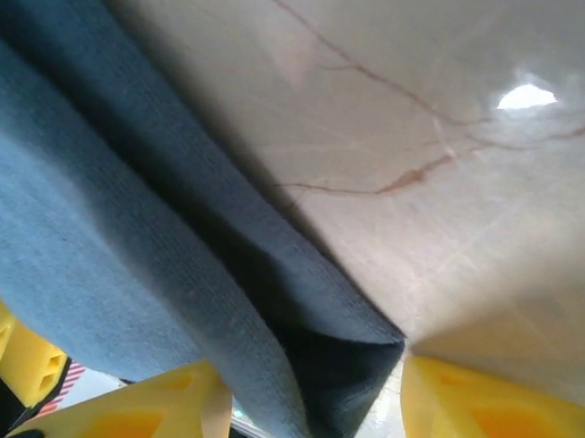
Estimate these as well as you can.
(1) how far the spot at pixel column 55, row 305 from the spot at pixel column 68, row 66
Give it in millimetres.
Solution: 96 millimetres or so.
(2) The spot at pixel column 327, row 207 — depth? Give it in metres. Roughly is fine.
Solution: 0.07 metres.
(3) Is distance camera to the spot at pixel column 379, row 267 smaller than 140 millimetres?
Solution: yes
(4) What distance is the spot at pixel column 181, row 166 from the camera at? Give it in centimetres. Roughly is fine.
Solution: Roughly 7 centimetres from the viewpoint.
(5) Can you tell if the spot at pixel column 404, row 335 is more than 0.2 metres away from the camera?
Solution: no
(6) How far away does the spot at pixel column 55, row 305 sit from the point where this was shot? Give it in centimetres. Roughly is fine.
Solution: Close to 14 centimetres.
